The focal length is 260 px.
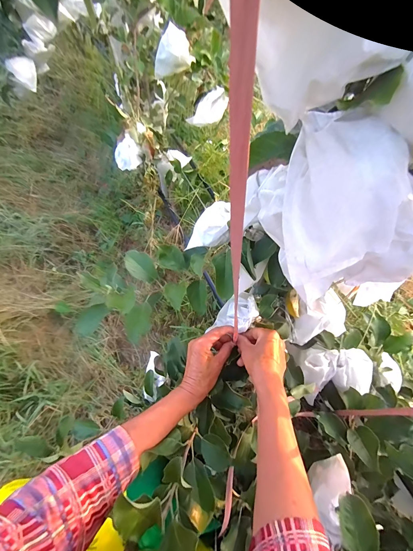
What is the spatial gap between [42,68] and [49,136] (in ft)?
2.43

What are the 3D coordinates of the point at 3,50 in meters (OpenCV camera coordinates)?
(-0.911, -1.006, 1.165)

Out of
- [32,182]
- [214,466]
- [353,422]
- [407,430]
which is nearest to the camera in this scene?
[214,466]

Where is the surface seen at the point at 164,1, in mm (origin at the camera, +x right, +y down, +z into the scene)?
(-106, -694, 658)

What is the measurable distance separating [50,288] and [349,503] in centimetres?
139.5

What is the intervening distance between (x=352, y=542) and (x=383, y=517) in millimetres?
243

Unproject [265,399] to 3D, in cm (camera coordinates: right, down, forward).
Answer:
(7.9, 16.8, 35.2)

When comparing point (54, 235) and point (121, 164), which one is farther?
point (54, 235)

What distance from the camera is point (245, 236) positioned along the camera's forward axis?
1.358 ft

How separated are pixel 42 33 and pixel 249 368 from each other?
1.71 m

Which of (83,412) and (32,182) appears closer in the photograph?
(83,412)

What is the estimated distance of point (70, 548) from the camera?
0.27m

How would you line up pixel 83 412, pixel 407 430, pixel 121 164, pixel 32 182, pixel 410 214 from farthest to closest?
pixel 32 182 > pixel 83 412 > pixel 121 164 > pixel 407 430 > pixel 410 214

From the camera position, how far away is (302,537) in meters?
0.25

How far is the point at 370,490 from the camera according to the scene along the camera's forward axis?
43.1 centimetres

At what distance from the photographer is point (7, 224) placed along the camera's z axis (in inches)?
53.33

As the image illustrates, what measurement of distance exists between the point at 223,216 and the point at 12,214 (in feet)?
4.59

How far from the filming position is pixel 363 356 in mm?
522

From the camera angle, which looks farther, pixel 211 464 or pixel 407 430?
pixel 407 430

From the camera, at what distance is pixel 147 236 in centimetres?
106.8

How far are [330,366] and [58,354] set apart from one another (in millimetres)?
1112

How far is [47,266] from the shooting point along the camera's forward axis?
1370 millimetres

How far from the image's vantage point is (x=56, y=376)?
109.0 cm
